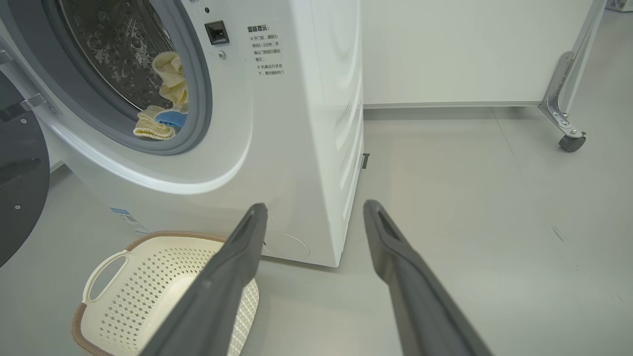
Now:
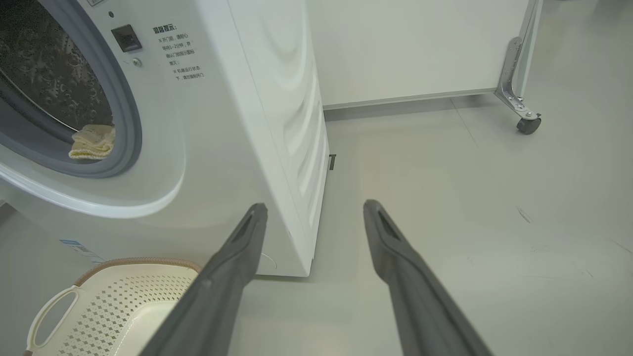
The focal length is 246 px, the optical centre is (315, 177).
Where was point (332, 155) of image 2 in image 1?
[366, 154]
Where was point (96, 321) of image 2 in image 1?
[140, 285]
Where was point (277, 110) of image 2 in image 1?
[333, 108]
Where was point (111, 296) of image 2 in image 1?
[154, 264]
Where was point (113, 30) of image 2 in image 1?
[205, 25]
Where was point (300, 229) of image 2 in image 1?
[337, 221]
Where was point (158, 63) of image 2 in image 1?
[244, 58]
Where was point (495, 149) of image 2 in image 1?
[535, 164]
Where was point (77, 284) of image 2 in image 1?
[128, 249]
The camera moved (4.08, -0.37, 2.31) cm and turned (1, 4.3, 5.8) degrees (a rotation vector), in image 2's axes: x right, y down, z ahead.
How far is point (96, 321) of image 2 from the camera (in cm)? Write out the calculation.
Match in image 1: (140, 285)
Lens distortion: too large to triangulate
Estimated depth ≈ 44.5 cm
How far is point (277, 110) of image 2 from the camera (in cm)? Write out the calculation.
Match in image 1: (333, 108)
Lens distortion: small
Corrected for the turn = (333, 108) rotated by (-1, -4.3, -5.8) degrees = (308, 112)
Disparity in x = 308 − 277 = 31 px
Pixels from centre = 308 − 315 = -7 px
Depth = (focal length × move right − pixels from centre × move ahead) ÷ disparity = (246 × 4.08 − (-7) × 2.31) ÷ 31 = (1003.68 − (-16.17)) ÷ 31 = 1019.85 ÷ 31 = 32.9 cm
